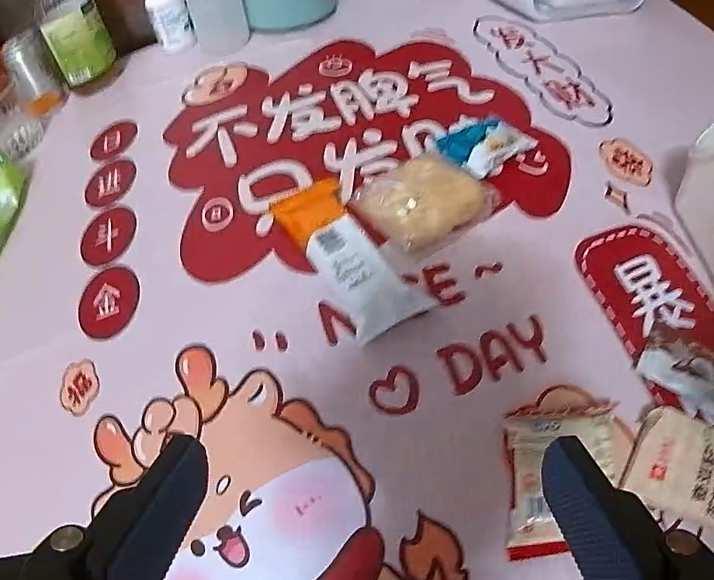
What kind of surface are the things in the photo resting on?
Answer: A pink, cartoon-printed tabletop or mat
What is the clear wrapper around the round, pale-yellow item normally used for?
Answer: It is normally used to keep what's inside clean and protected.
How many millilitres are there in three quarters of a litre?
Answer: 750 millilitres
Which is nearer to us in this shot, the blue-and-white packet near (482, 146) or the beige packet near (707, 480)? Reply in plain English.
Answer: Pretty sure it's the beige packet.
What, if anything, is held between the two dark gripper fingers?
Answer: The gripper isn't holding anything; its fingers are open and apart.
